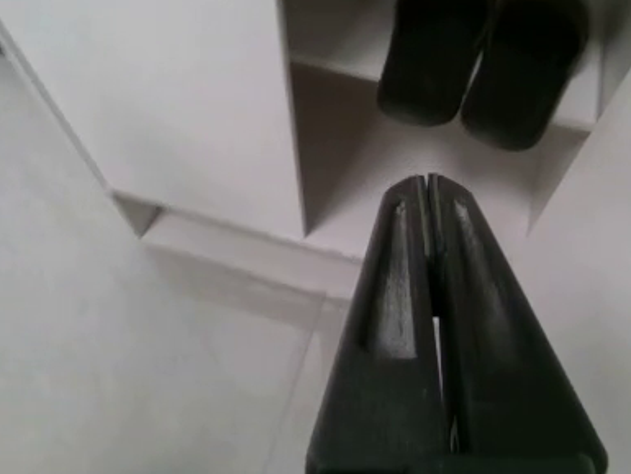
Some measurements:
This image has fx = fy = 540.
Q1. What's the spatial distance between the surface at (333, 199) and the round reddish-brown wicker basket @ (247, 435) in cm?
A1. This photo doesn't show any round reddish-brown wicker basket.

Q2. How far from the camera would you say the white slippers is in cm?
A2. No white slippers in view, so I can't say.

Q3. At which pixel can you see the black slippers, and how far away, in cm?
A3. (477, 33), 48.1 cm

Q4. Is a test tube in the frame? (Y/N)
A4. N.

